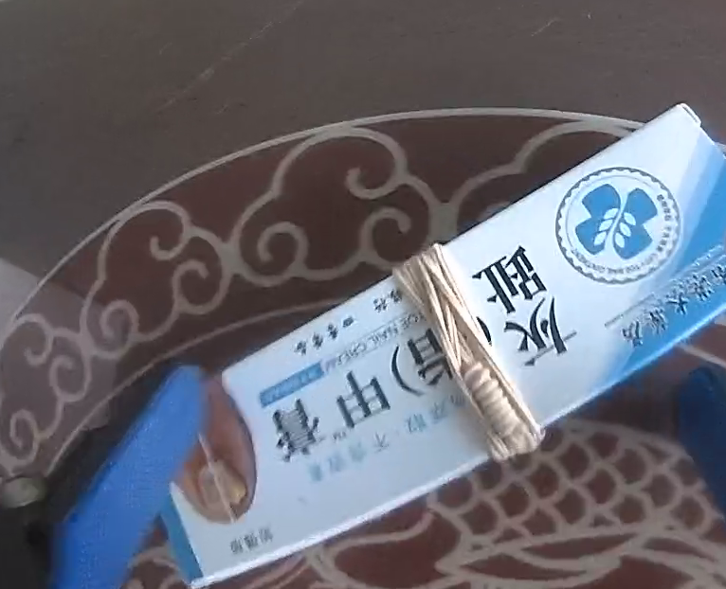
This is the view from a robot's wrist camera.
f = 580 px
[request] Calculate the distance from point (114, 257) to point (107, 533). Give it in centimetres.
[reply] roughly 11.6 cm
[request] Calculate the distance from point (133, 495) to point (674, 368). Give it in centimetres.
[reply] roughly 11.0 cm
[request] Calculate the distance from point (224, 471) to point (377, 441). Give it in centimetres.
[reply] roughly 3.3 cm
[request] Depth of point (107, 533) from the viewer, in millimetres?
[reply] roughly 82 mm
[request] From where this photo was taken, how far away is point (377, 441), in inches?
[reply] roughly 4.1 in
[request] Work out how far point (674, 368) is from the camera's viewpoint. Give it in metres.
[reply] roughly 0.114 m
